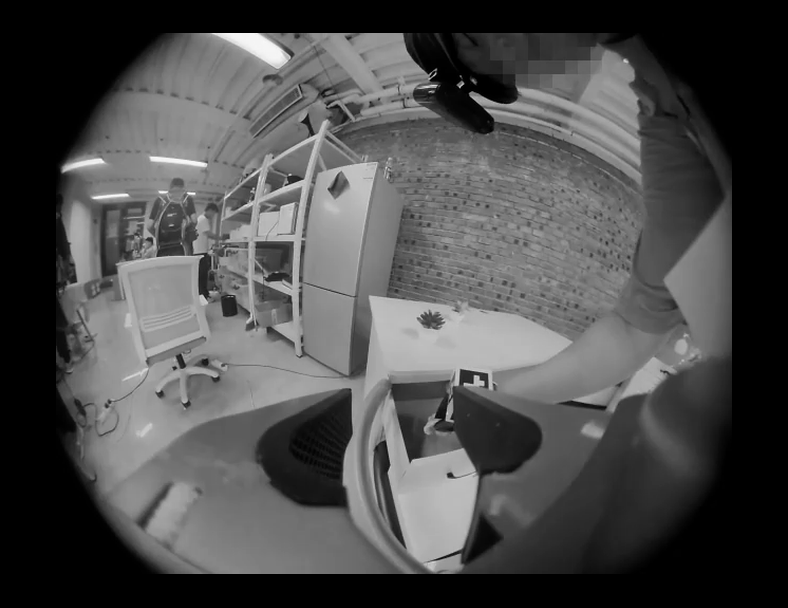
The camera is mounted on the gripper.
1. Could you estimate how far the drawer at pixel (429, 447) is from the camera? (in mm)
342 mm
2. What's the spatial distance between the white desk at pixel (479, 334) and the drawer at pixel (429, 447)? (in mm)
401 mm
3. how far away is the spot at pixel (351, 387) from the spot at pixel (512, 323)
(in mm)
1122 mm
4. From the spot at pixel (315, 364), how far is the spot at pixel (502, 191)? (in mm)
2028 mm
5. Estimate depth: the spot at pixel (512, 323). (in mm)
789 mm
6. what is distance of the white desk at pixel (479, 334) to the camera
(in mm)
541 mm
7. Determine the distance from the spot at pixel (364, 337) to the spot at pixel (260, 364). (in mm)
883 mm
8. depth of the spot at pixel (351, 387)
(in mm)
1043 mm
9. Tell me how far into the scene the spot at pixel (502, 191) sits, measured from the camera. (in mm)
945 mm
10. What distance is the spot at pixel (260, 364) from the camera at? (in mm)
990 mm
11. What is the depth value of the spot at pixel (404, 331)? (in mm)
462 mm
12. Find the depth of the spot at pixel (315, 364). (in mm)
1172 mm
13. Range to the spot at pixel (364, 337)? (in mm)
1206 mm
